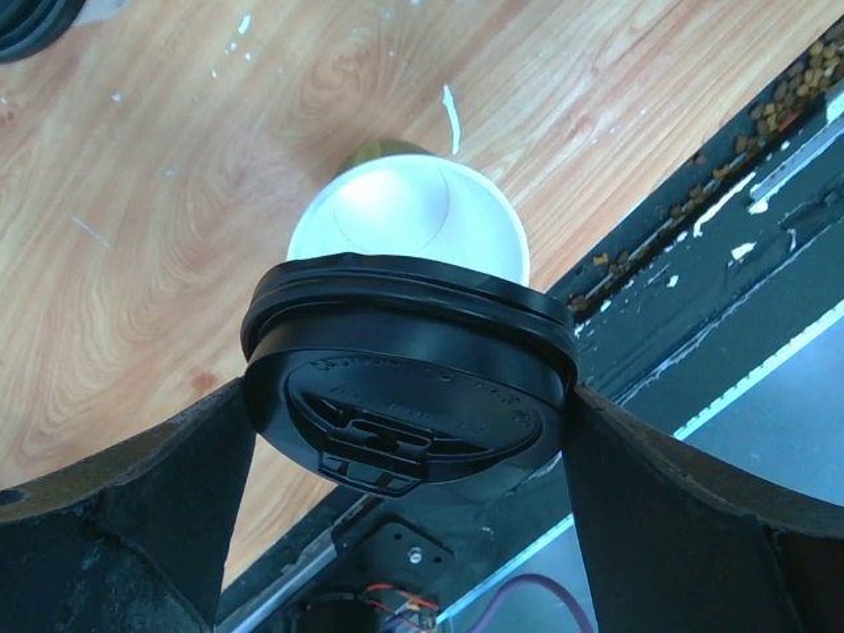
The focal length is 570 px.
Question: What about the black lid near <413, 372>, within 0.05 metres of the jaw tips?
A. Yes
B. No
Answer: A

